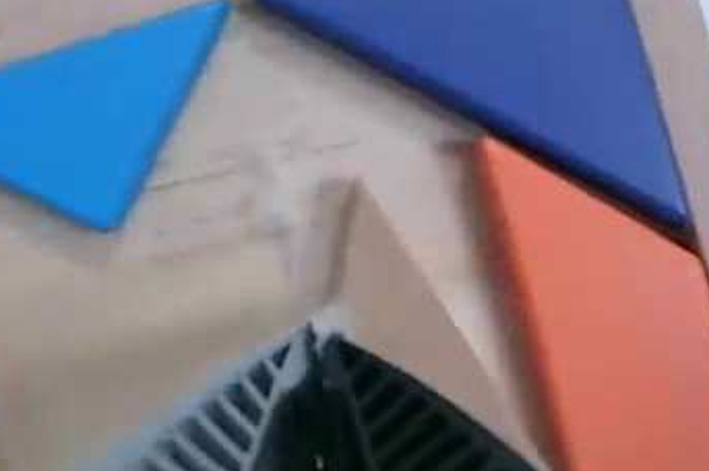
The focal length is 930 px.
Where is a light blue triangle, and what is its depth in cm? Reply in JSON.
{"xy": [65, 112], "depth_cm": 12.2}
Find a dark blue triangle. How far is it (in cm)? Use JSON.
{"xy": [507, 32], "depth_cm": 12.7}
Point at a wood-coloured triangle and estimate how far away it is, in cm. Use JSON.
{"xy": [393, 288], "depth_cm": 13.1}
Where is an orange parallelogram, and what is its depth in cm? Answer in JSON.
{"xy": [631, 360], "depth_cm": 12.7}
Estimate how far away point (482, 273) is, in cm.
13.1
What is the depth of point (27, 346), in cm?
12.9
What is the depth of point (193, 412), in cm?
10.6
